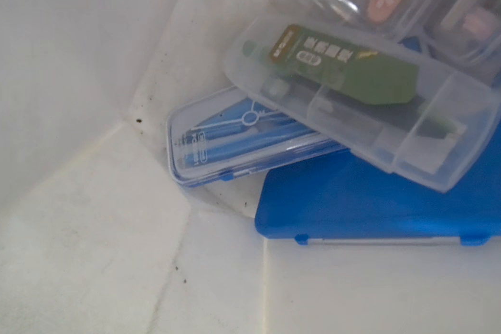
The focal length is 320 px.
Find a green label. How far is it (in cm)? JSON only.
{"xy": [377, 79], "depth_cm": 14.1}
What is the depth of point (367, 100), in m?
0.141
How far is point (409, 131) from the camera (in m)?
0.134
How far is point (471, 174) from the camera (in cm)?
13.3
